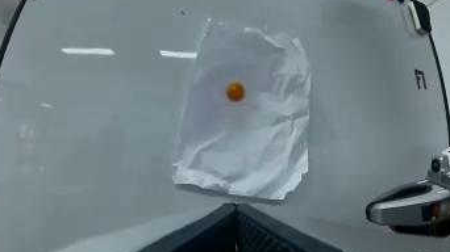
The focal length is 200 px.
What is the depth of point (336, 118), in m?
0.365
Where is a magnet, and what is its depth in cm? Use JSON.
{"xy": [234, 89], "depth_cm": 33.6}
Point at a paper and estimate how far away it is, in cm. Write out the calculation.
Location: (246, 113)
Edges: (184, 100), (308, 124)
Size in pixels = sqrt((308 - 184)**2 + (124 - 100)**2) = 126 px
True size ~ 21.3 cm
Distance from the camera = focal length * true size / size in pixels = 200 * 21.3 / 126 = 33.8 cm
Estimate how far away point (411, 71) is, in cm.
43.4
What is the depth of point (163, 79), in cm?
32.8
